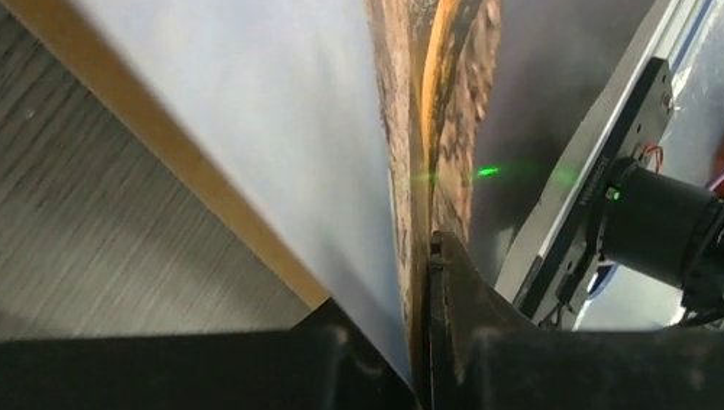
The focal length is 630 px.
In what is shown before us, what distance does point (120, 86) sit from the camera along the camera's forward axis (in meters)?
0.132

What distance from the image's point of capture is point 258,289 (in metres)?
0.185

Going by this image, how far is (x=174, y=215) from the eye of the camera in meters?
0.154

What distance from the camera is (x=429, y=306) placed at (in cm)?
9.3

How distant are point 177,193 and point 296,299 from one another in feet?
0.201

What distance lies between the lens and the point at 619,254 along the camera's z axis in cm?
37.1

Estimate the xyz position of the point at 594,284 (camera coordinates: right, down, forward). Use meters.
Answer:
(0.166, 0.057, 0.435)

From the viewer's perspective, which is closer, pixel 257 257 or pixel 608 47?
pixel 257 257

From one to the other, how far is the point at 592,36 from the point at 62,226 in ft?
0.828

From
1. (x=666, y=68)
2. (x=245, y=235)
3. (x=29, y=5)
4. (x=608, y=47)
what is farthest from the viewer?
(x=666, y=68)

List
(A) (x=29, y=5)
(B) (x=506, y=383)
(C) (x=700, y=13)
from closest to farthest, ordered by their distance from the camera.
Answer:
1. (B) (x=506, y=383)
2. (A) (x=29, y=5)
3. (C) (x=700, y=13)

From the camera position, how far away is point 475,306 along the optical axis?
9.1cm

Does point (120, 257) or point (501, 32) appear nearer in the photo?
point (120, 257)

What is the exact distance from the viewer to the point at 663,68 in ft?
1.247

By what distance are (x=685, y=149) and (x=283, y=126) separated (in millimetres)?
459

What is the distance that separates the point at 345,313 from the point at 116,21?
0.076 metres

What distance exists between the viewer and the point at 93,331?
0.495ft

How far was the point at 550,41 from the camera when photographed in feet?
0.866

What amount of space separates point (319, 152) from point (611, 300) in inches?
15.45

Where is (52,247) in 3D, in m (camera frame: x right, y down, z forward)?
(-0.062, 0.008, 0.136)

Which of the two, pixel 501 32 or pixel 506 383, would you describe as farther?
pixel 501 32

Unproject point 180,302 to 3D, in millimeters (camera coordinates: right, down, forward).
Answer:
(-45, 24, 165)
